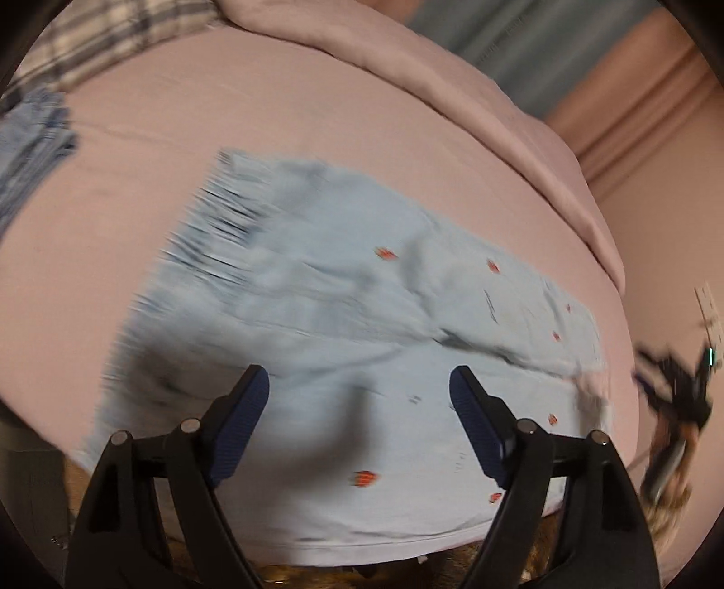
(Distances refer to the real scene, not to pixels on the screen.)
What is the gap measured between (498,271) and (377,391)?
8.59 inches

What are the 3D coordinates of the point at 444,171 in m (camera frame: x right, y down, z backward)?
(0.115, -0.178, -0.345)

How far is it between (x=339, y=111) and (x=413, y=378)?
1.070ft

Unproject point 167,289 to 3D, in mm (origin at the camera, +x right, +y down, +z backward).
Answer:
(-115, -7, -137)

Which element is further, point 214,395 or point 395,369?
point 395,369

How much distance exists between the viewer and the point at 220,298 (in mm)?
150

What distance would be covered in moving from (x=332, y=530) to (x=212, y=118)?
34.9 cm

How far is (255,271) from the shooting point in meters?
0.168

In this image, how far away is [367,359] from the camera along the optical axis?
178 mm

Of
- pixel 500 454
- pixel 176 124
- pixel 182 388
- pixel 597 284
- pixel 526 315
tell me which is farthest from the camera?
pixel 597 284

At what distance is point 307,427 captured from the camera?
0.471 feet

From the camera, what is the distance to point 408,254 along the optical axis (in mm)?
239

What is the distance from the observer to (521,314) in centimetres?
28.9

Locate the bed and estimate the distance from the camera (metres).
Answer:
(316, 118), 0.271 metres

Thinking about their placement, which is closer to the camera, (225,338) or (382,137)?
(225,338)

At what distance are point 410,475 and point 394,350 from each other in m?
0.089

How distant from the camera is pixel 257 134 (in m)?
0.220

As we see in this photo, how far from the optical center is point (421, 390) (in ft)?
0.615
